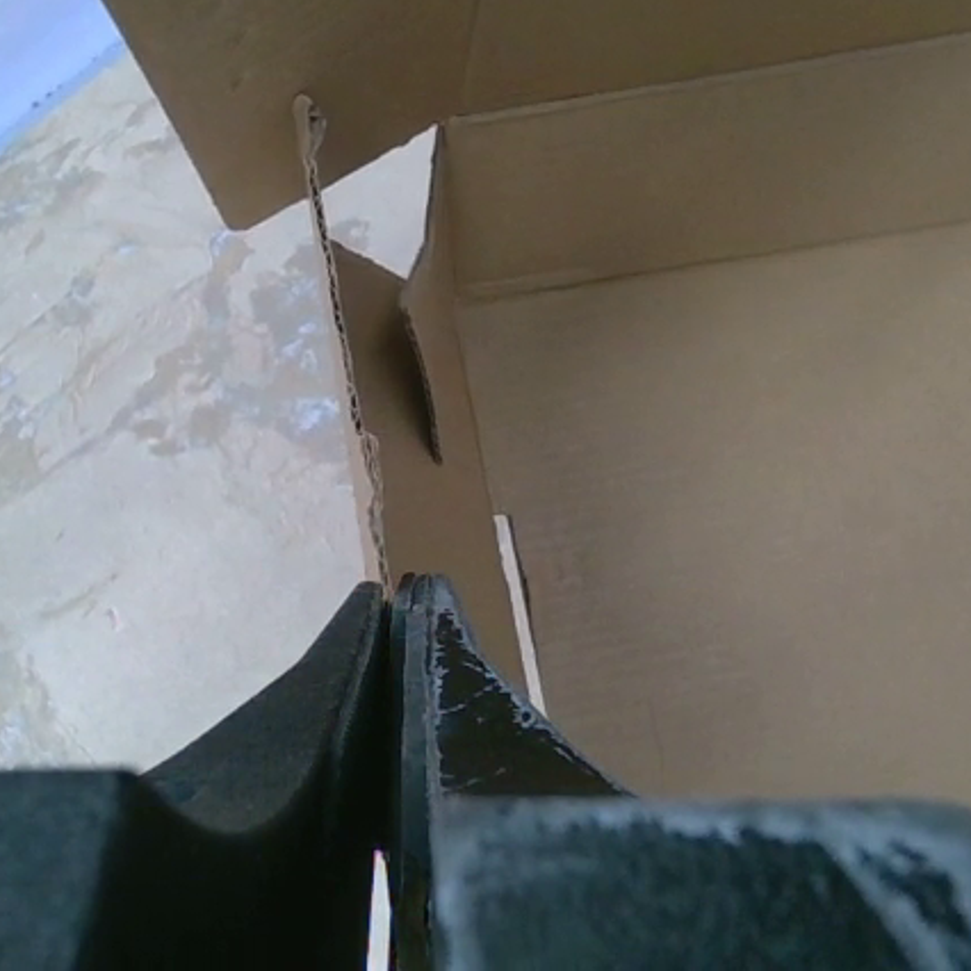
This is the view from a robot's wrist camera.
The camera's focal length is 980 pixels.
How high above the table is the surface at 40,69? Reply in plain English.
Measured up from the table, the surface at 40,69 is at 0 millimetres.
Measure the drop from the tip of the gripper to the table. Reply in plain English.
The fingertips are 175 millimetres off the table.
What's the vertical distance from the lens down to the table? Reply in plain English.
The camera is 314 millimetres above the table.
